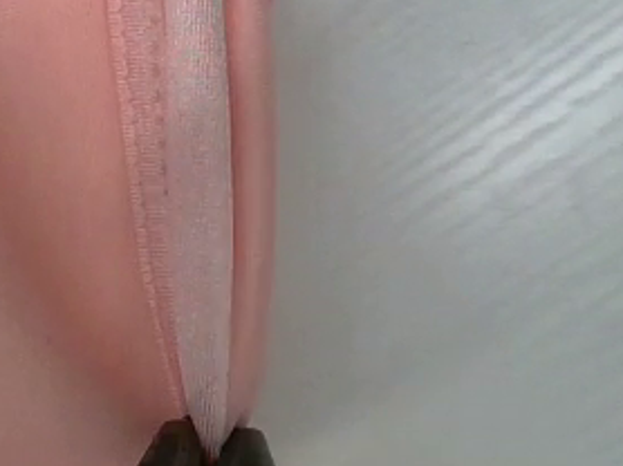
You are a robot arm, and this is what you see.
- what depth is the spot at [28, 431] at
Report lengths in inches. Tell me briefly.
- Seen from the camera, the spot at [28, 431] lies at a depth of 6 in.
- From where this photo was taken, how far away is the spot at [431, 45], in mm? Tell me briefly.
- The distance from the camera to the spot at [431, 45] is 146 mm.
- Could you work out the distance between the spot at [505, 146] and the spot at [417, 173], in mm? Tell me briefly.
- The distance of the spot at [505, 146] from the spot at [417, 173] is about 15 mm.
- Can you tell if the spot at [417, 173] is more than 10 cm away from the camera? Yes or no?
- yes
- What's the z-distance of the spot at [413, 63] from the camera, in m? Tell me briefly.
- The spot at [413, 63] is at a depth of 0.15 m.
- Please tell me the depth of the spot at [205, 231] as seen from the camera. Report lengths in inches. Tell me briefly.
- Looking through the camera, the spot at [205, 231] is about 5 in away.
